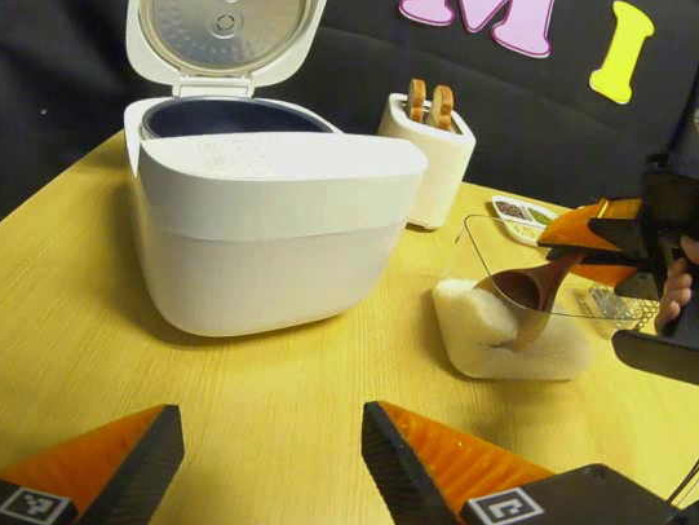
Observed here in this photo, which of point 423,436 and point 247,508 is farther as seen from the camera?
point 247,508

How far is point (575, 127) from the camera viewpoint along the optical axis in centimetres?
81.3

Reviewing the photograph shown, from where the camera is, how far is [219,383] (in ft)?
1.03

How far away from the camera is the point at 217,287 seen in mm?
287

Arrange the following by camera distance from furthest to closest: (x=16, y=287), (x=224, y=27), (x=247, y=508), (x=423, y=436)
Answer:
1. (x=224, y=27)
2. (x=16, y=287)
3. (x=247, y=508)
4. (x=423, y=436)

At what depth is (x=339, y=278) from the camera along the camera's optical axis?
1.123ft

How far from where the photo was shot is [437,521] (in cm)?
8.2

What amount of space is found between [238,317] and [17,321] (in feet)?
0.70

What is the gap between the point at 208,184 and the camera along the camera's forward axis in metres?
0.23

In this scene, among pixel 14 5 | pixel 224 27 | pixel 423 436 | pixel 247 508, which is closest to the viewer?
pixel 423 436

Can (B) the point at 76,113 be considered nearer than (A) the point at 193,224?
No

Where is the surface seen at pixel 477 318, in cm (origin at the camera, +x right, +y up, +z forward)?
(11.9, -6.0, 36.8)

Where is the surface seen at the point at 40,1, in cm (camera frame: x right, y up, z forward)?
(-57.4, 57.5, 47.5)

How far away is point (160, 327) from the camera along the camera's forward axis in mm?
343

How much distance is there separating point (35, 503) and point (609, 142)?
113.7cm

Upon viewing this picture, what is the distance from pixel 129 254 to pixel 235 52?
0.30 meters

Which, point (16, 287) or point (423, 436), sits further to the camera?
point (16, 287)

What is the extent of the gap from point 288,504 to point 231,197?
0.24 m

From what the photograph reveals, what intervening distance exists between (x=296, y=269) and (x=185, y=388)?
0.466 feet

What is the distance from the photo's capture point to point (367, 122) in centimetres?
76.4

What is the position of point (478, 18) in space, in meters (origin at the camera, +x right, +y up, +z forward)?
(0.284, 0.523, 0.654)

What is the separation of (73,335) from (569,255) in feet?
1.52

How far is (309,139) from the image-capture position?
0.928ft
